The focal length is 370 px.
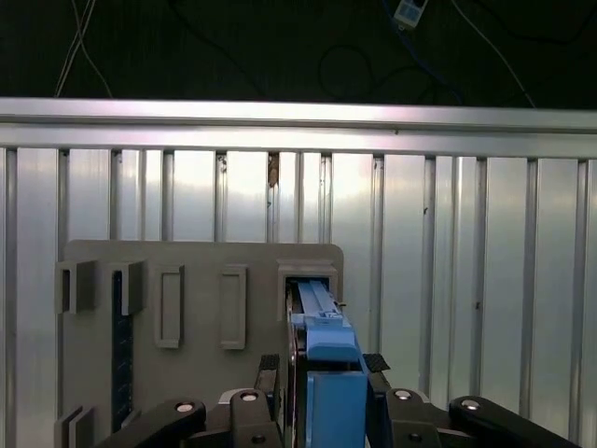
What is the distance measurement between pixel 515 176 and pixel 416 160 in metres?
0.078

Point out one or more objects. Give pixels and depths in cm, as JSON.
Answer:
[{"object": "rail", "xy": [328, 346], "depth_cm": 12.7}]

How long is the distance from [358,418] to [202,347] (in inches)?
6.99

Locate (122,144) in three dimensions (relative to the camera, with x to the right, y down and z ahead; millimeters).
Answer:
(-132, -64, 280)

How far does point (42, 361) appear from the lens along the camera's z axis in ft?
0.922

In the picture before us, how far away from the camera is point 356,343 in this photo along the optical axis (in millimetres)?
132

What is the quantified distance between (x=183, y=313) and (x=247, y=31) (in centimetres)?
105.1

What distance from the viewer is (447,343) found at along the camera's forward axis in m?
0.285

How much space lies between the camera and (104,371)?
0.898ft

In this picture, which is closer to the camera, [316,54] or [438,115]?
[438,115]

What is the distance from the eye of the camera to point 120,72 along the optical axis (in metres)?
1.101

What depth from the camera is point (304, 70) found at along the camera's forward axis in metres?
1.100

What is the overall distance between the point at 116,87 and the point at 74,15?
250mm

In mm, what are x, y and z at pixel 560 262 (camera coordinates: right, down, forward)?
(205, 27, 284)

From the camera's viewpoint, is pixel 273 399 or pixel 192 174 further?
pixel 192 174

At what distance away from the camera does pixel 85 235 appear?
0.280m

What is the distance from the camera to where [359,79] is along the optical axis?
3.613ft
